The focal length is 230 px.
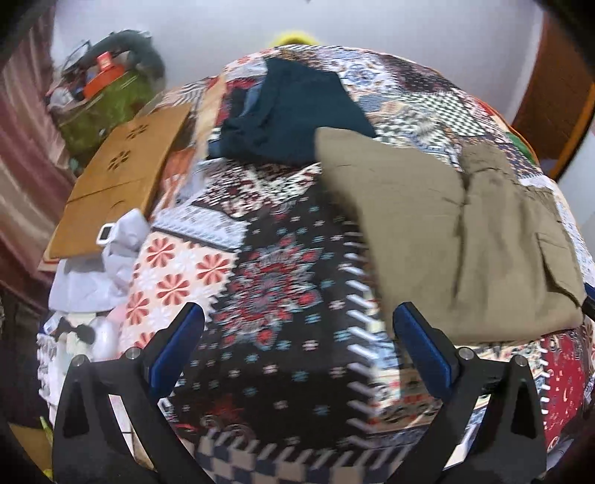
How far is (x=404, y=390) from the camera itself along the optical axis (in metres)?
0.087

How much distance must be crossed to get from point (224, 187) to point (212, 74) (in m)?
1.387

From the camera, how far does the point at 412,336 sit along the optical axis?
82mm

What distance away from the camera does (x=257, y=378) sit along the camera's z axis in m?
0.114

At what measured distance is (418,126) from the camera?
0.272 meters

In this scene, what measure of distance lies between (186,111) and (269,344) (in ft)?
2.187

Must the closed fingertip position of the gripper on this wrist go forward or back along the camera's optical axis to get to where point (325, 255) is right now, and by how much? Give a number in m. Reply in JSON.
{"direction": "forward", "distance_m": 0.030}

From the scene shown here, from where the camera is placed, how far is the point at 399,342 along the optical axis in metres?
0.102

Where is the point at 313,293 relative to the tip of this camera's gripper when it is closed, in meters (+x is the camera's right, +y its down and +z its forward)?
(0.010, 0.000, 0.013)

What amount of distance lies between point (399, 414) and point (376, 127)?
38.0 cm

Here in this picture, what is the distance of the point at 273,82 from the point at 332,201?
0.355m

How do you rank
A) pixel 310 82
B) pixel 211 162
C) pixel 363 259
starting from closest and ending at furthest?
pixel 363 259
pixel 211 162
pixel 310 82

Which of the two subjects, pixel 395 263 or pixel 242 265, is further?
pixel 242 265

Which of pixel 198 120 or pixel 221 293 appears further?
pixel 198 120

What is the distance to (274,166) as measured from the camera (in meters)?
0.353

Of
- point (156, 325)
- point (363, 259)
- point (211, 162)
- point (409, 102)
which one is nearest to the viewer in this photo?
point (363, 259)

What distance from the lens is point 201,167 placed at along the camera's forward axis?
0.339 m

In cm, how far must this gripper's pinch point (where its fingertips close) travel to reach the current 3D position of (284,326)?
2.1

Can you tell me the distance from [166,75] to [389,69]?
1415 mm

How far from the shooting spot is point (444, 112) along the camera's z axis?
440mm

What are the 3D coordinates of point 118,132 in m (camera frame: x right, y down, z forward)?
(-0.597, -0.354, 0.515)

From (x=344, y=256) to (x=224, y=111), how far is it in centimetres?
45.1

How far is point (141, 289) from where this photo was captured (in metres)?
0.216

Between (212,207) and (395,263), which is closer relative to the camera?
(395,263)

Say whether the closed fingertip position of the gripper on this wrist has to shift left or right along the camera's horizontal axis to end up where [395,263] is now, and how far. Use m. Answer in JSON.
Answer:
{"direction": "right", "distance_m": 0.055}

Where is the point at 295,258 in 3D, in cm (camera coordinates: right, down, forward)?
(-0.2, 1.4, 17.7)

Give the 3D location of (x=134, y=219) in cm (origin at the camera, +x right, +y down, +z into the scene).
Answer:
(-27.5, -3.4, 30.9)
